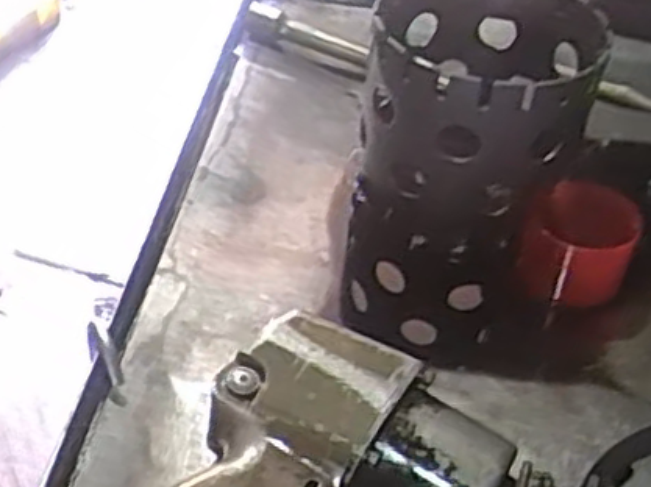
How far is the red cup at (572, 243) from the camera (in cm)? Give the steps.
Opposite edges: (519, 240), (639, 240)
Real span: about 7.5 cm
Apparent span = 639 - 519 = 120 px
Focal length: about 970 px
Distance from the camera = focal length * real span / apparent span = 970 * 7.5 / 120 = 60.6 cm
